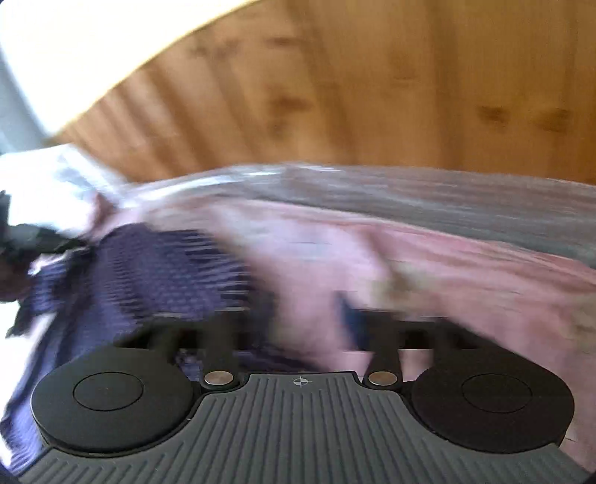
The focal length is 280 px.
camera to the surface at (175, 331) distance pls It's about 3.2 in away.
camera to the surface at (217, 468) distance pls It's about 1.4 in away.
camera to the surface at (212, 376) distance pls It's about 2.4 in away.
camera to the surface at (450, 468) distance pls It's about 1.3 in away.
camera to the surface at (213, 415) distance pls It's about 1.9 in away.
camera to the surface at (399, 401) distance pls It's about 2.0 in away.
